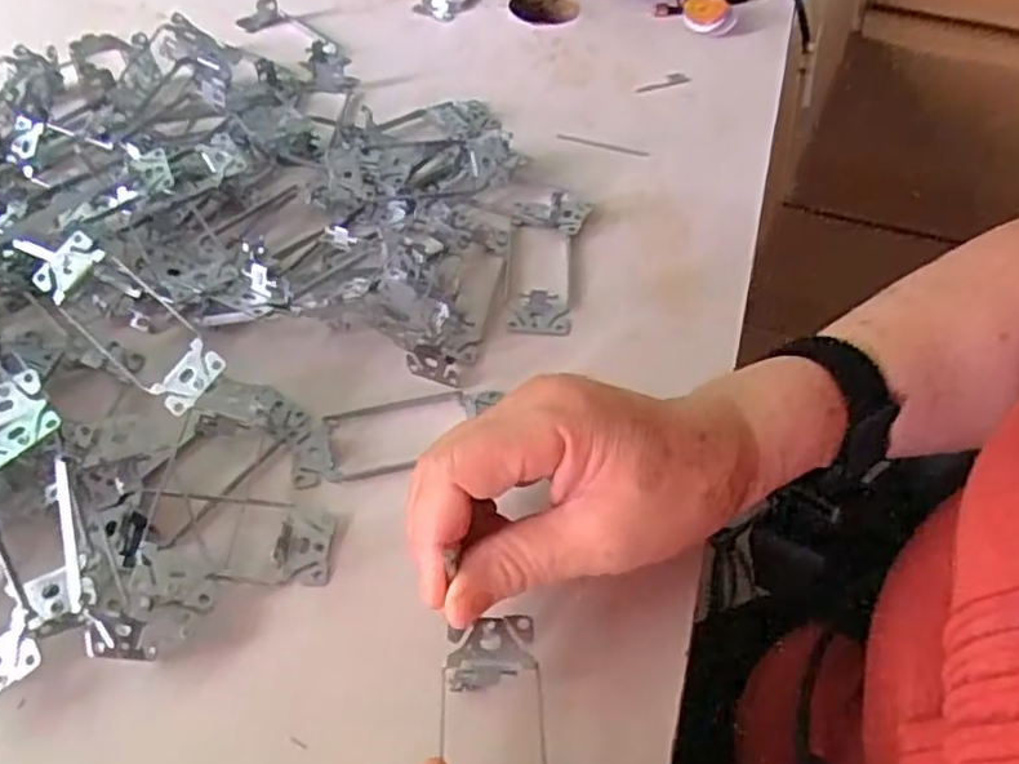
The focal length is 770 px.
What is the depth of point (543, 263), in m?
0.425
